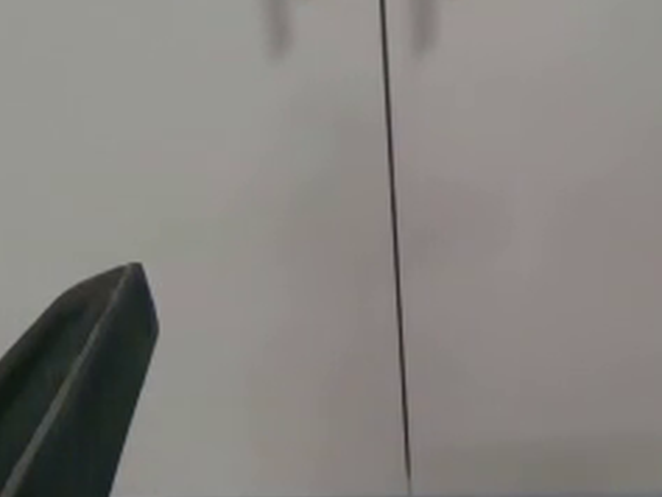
Depth of point x=277, y=110 from the viewer?
Answer: About 21.7 inches
Depth of point x=280, y=350 from the viewer?
Answer: About 26.1 inches
Depth of point x=479, y=160 from the viewer?
Answer: About 22.1 inches
Depth of point x=275, y=34 from the viewer?
Answer: About 20.7 inches
Depth of point x=465, y=392 from the viewer?
Answer: About 26.6 inches
Depth of point x=434, y=85 from the viewer?
Answer: About 21.1 inches
Distance of point x=601, y=1 from the lens?
Answer: About 19.6 inches
